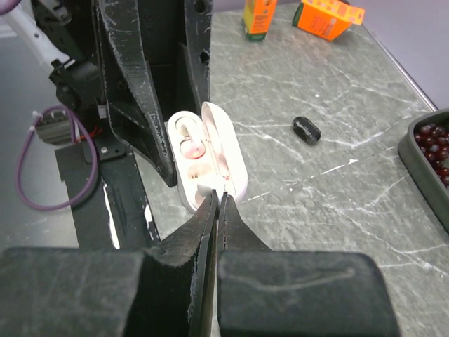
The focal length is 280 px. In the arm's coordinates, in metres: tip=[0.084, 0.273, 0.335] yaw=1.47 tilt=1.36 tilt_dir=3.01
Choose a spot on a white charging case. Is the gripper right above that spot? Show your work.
White charging case: at (220, 171)
Going straight down, the gripper lands at: (201, 273)
Offset right in the image ~ 0.001 m
Offset up in the image ~ 0.022 m
Image right, in the arm's axes = (cos(yaw), sin(yaw)) = (cos(1.47), sin(1.47)) = (0.101, 0.995)
Image up, in the arm's axes = (-sin(yaw), cos(yaw)) = (-0.995, 0.101)
Move = offset right * image right + offset up * image up = 0.001 * (0.101, 0.995) + 0.022 * (-0.995, 0.101) = (-0.022, 0.003) m
Target = tip + move = (0.084, 0.273) + (-0.022, 0.003) = (0.062, 0.276) m
Distance to move = sqrt((-0.022)**2 + 0.003**2) = 0.022 m
Lined up (within 0.02 m)? 0.022 >= 0.02, so no
